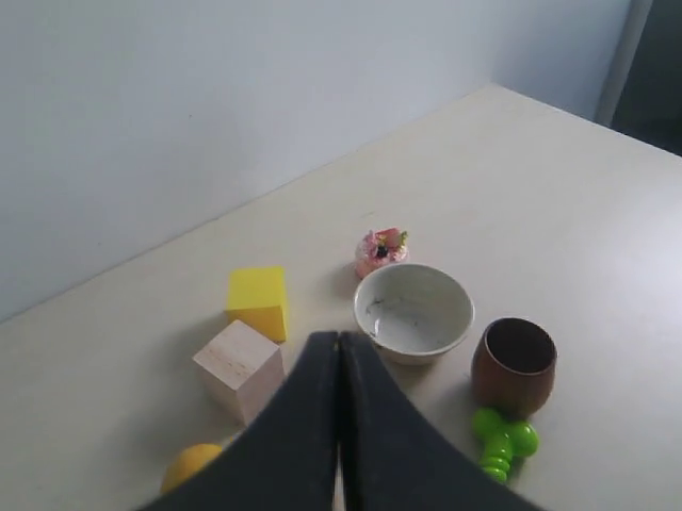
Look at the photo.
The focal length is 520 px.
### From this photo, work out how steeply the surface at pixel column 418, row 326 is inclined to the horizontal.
3 degrees.

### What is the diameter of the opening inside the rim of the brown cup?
62 mm.

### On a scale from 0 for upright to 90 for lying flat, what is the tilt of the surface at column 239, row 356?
89 degrees.

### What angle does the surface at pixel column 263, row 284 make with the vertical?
90 degrees.

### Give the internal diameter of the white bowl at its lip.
120 mm.

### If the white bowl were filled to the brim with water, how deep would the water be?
47 mm.

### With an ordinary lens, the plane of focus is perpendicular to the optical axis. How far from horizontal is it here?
47 degrees.

